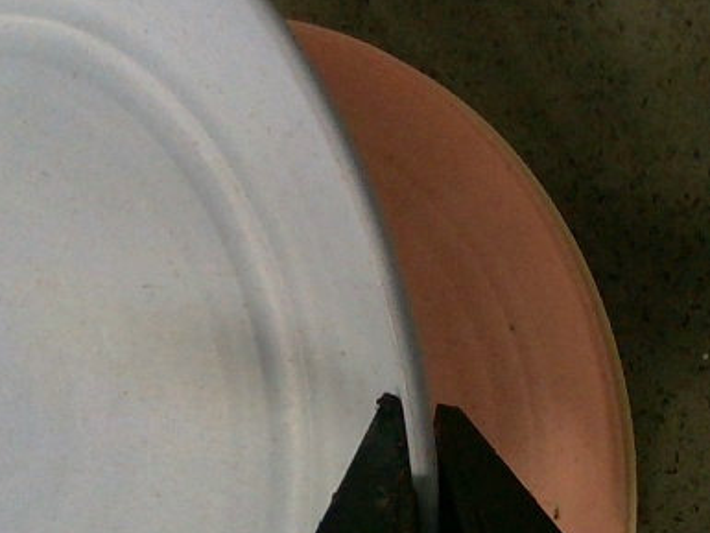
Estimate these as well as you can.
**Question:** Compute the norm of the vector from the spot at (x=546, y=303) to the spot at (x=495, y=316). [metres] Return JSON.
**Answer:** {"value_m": 0.014}

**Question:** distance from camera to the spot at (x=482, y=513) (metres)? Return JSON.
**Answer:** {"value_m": 0.077}

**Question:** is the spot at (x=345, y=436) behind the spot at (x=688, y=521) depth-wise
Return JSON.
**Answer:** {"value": false}

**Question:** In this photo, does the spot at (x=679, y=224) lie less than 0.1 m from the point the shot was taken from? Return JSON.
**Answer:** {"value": false}

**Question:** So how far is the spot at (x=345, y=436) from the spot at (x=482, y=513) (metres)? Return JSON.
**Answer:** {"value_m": 0.039}

